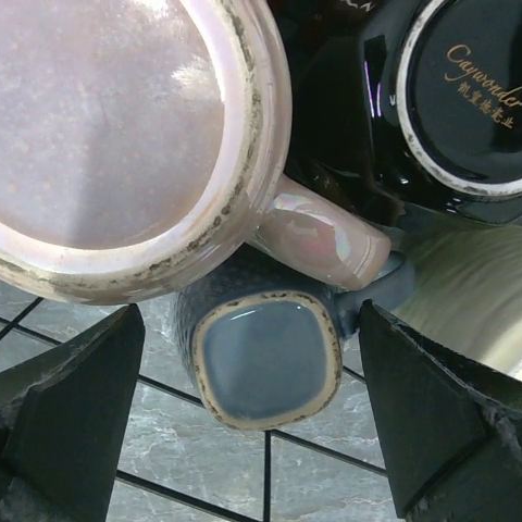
Lateral shift needed to align the end effector with the cream mug at pixel [85, 119]?
left 1.2 in
